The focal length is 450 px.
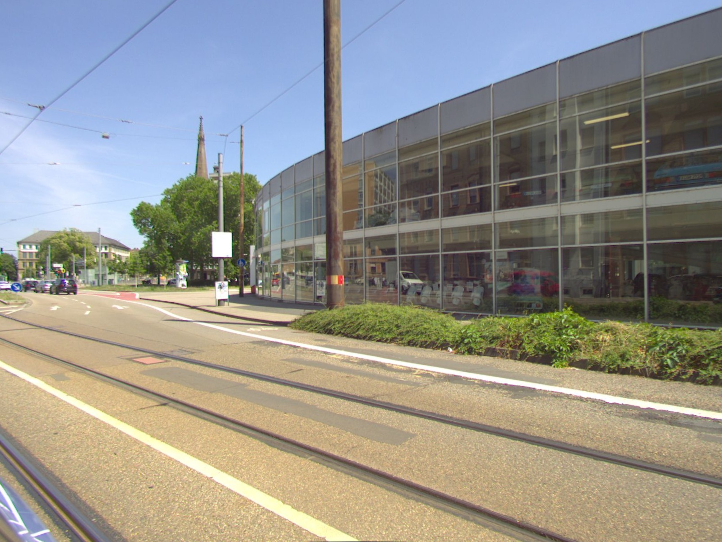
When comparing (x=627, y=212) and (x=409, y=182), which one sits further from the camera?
(x=409, y=182)

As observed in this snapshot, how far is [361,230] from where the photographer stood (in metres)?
18.3

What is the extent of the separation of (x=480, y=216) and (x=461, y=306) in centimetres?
327

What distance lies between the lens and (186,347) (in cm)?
986

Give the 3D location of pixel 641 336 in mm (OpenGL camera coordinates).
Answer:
(4517, -1023, -7261)

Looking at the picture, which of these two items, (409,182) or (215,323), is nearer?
(215,323)

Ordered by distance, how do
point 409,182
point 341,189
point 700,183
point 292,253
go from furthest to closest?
point 292,253
point 341,189
point 409,182
point 700,183

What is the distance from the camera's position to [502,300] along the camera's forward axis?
14.2m

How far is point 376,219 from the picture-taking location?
67.8 feet

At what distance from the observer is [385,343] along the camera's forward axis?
10.2 metres

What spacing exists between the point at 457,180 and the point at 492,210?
23.8ft

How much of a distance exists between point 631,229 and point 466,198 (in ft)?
16.9

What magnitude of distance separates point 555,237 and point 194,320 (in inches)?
524

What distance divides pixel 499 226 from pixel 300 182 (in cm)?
1168

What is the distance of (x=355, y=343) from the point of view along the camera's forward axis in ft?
34.2

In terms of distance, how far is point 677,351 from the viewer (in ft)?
21.8

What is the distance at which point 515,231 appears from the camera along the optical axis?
47.5 feet

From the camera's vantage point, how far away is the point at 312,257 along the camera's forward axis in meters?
21.6

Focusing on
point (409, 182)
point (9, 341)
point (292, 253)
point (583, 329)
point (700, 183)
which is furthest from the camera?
point (292, 253)

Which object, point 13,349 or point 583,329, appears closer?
point 583,329

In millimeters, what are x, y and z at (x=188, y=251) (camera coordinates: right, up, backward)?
(-29453, 3307, -76997)

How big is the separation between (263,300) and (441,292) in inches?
630

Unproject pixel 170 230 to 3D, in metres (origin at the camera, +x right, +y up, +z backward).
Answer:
(-31.60, 6.57, -74.79)
